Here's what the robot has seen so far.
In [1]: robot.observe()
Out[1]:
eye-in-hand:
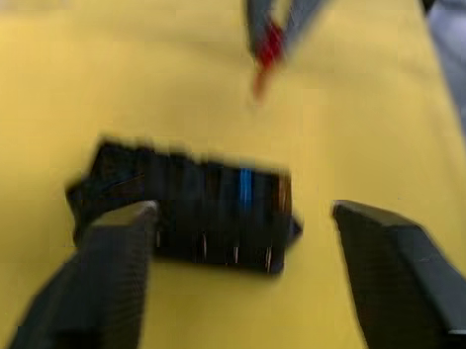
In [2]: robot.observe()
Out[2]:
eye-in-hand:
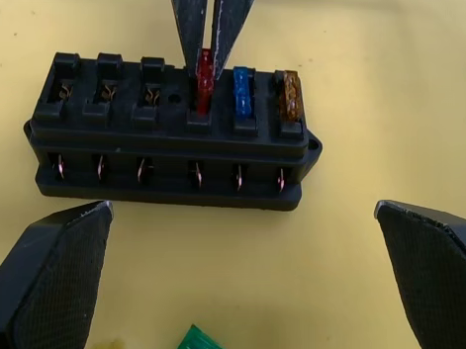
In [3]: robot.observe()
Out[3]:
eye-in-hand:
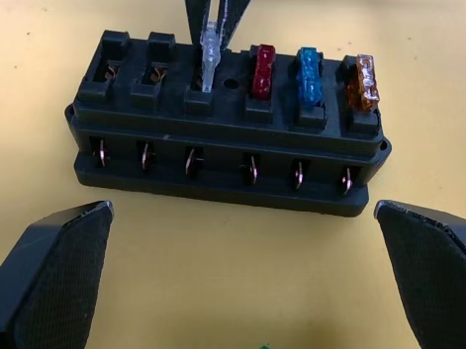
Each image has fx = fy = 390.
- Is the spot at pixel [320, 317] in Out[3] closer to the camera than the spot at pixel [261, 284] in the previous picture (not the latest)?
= Yes
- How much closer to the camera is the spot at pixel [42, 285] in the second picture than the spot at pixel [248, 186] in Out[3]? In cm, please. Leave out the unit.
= 6.8
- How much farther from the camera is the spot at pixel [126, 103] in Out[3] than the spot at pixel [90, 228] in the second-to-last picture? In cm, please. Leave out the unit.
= 3.3
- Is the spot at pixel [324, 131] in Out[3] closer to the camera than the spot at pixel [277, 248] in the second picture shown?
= Yes
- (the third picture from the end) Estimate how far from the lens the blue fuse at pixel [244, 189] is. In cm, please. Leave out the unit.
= 17.9
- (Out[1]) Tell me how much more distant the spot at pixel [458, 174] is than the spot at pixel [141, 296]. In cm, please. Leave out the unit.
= 18.9
